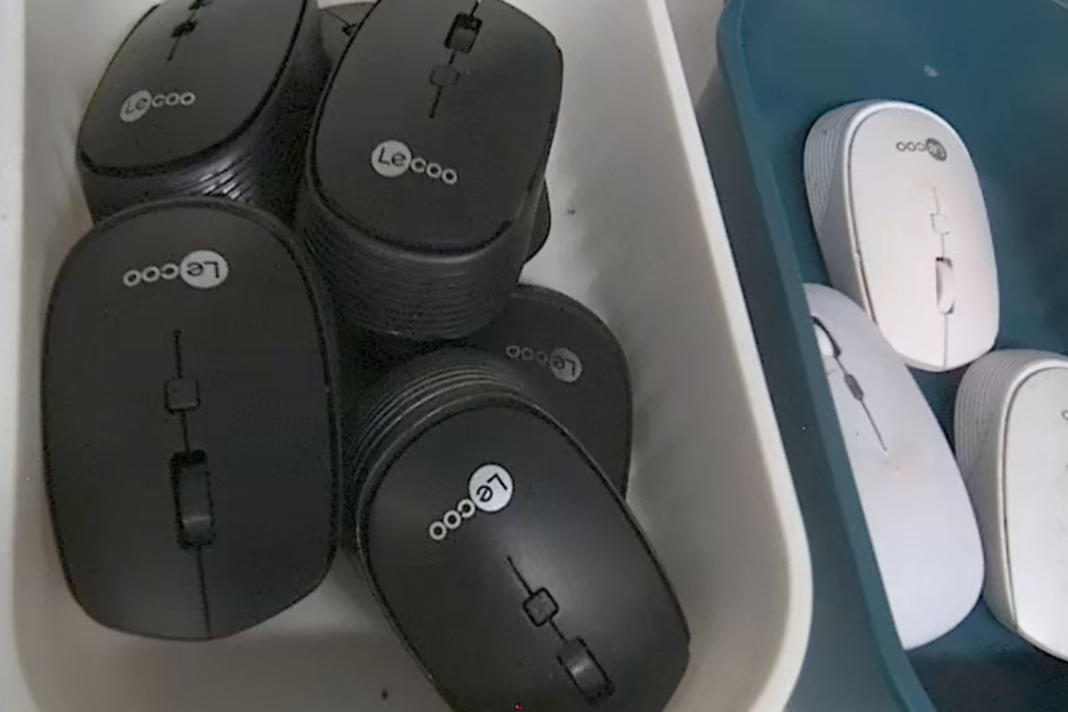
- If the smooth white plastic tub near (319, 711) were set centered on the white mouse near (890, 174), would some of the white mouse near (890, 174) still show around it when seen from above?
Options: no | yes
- no
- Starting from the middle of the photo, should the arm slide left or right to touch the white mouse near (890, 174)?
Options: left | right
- right
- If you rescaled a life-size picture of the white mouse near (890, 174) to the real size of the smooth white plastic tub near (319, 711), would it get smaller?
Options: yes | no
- no
